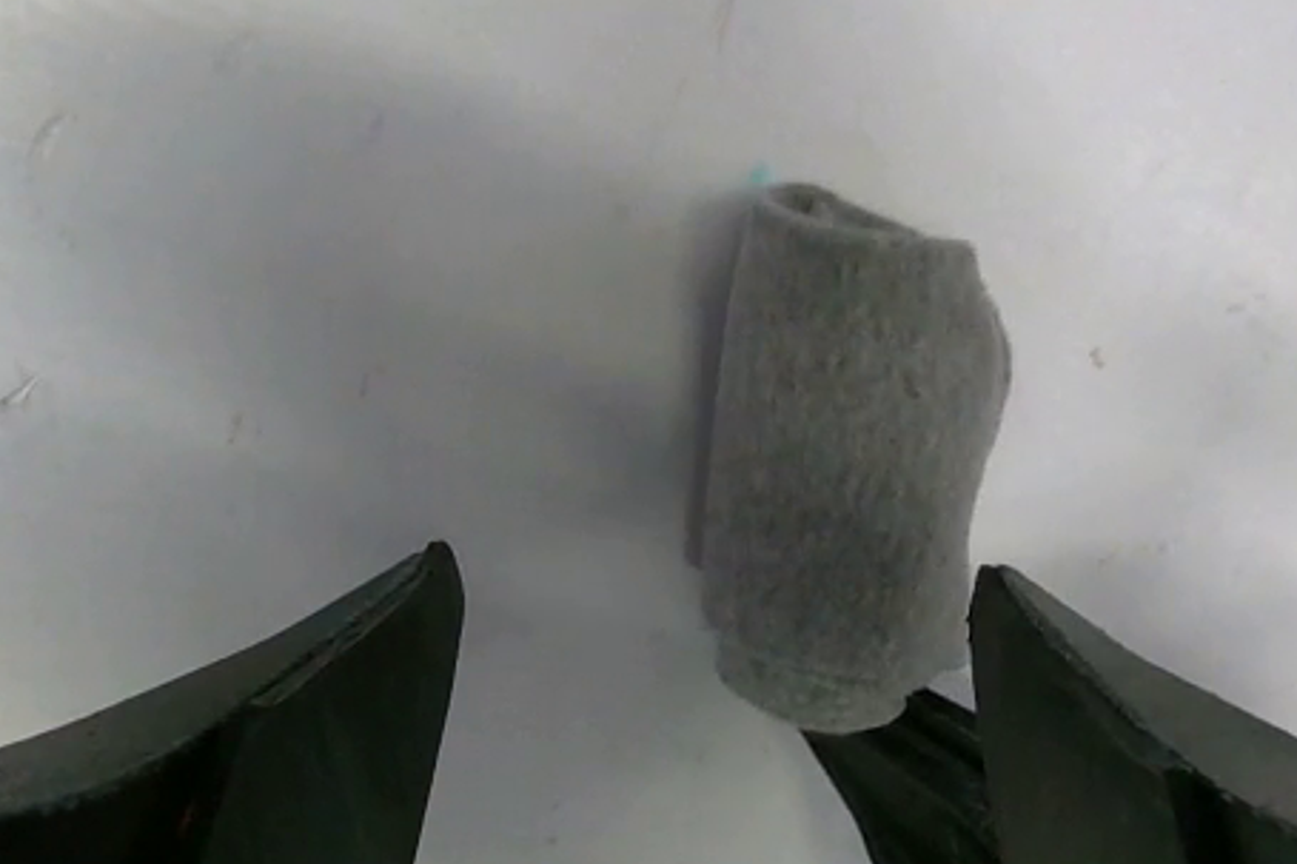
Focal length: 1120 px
<question>Tell me how wide the soft grey knit sock is. (Unit: inches) Use a full sentence.</question>
<answer>The soft grey knit sock measures 1.8 inches across.</answer>
<question>Looking at this picture, how long is the soft grey knit sock (inches)? Use a full sentence.</question>
<answer>The length of the soft grey knit sock is about 3.5 inches.</answer>
<question>How far from the camera would you say the soft grey knit sock is (inches)? Use a full sentence.</question>
<answer>In this image, the depth of the soft grey knit sock is roughly 7.2 inches.</answer>
